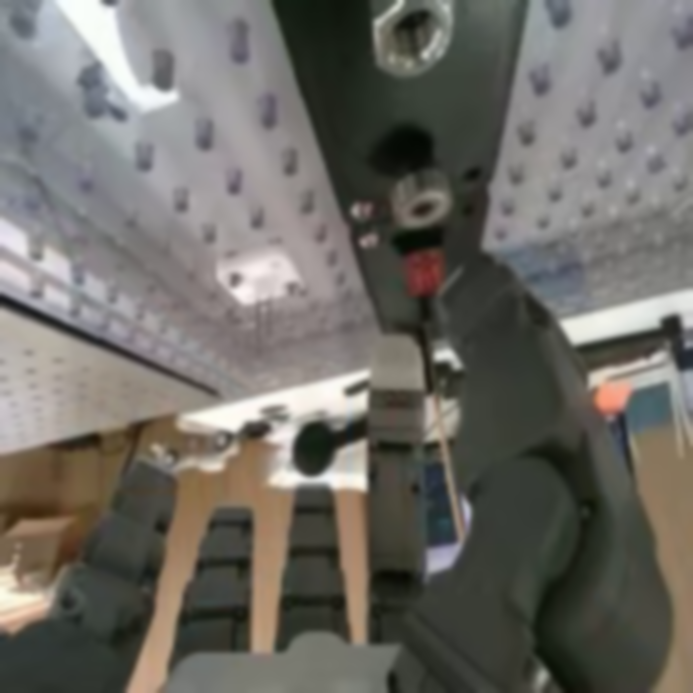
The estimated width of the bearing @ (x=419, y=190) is 2.2 centimetres.
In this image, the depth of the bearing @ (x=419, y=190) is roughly 15.7 centimetres.
